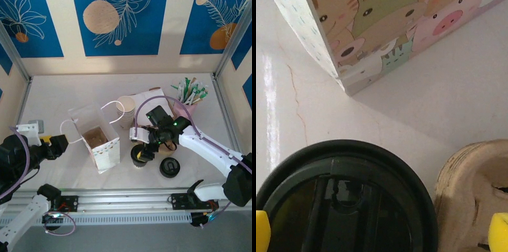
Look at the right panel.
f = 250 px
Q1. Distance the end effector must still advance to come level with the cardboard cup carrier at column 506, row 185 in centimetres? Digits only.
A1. 7.9

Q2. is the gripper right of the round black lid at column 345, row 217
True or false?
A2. true

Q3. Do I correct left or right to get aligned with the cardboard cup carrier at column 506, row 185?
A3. right

